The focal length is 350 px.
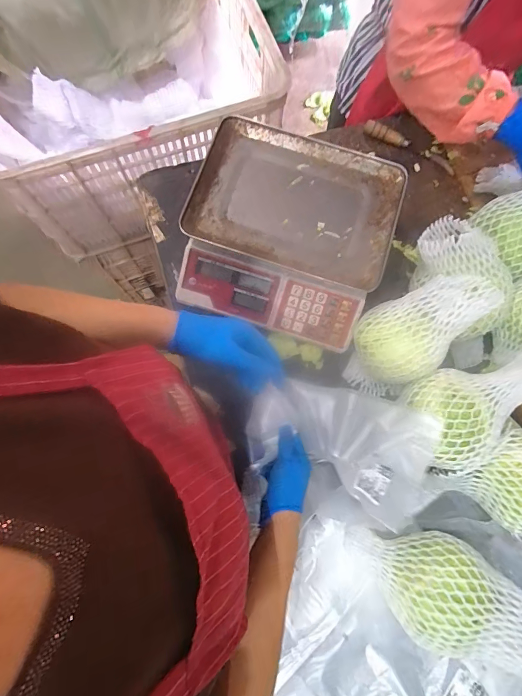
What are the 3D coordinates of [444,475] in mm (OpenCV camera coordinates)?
(274, 189, 524)

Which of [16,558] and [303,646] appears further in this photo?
[303,646]

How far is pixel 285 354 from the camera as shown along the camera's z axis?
2.034 feet

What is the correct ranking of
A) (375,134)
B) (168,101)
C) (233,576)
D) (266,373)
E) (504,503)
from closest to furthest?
(233,576) < (266,373) < (504,503) < (375,134) < (168,101)

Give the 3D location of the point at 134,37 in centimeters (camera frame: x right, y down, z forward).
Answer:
(-28.1, -68.7, 78.0)

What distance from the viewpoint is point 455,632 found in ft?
1.40

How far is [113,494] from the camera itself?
0.23 metres

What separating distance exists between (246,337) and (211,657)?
11.19 inches

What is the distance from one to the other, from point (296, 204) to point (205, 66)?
593 millimetres

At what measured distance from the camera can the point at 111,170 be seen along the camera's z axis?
70.2 centimetres

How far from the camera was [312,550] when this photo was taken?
21.53 inches

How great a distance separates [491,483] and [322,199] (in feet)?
1.63

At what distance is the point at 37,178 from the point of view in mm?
637

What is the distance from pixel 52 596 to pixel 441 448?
1.562 ft

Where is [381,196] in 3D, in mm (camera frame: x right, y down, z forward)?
(196, -247, 574)

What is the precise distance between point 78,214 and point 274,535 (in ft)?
2.44

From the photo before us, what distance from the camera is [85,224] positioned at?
2.604ft

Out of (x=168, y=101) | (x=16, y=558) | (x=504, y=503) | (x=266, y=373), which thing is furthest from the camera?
(x=168, y=101)

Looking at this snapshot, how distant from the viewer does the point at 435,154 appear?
0.70 metres

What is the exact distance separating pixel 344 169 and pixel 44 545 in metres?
0.62

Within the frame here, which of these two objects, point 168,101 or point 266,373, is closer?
point 266,373

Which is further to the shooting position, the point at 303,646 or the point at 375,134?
the point at 375,134

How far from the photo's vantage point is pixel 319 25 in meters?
1.57
